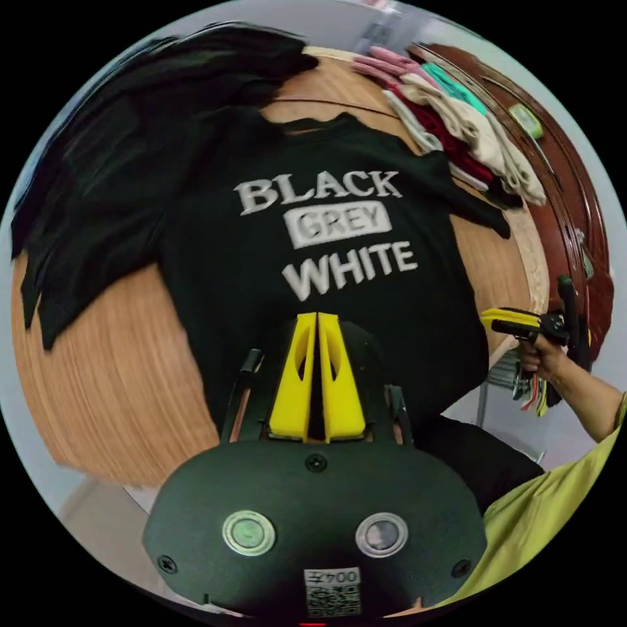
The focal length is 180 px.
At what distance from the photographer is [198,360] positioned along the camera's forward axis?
0.213 metres

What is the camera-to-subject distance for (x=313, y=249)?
0.243 m

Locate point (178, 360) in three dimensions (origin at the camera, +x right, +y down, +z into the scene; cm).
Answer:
(-18.8, 5.6, 20.8)

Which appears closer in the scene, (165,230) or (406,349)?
(165,230)

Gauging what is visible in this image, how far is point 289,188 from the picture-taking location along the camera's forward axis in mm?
231

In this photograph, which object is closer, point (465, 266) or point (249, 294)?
point (249, 294)

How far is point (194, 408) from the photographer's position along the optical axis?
21.1 centimetres

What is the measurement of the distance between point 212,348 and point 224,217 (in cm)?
17.6

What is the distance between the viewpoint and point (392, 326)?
272 mm

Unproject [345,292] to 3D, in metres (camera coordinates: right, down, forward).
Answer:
(0.041, -0.037, 0.255)

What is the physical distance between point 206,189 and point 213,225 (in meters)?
0.067

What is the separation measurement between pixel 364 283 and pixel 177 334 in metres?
0.275

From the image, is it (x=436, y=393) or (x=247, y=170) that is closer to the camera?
(x=247, y=170)

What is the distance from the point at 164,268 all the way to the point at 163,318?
7.0 cm

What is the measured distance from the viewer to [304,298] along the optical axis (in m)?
0.241

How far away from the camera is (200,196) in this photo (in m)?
0.200

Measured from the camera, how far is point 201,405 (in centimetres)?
21.5

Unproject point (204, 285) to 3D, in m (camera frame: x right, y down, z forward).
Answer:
(-0.142, -0.044, 0.208)

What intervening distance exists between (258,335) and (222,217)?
169 mm

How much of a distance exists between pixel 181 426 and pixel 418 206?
1.818 feet

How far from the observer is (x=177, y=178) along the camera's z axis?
0.588 ft
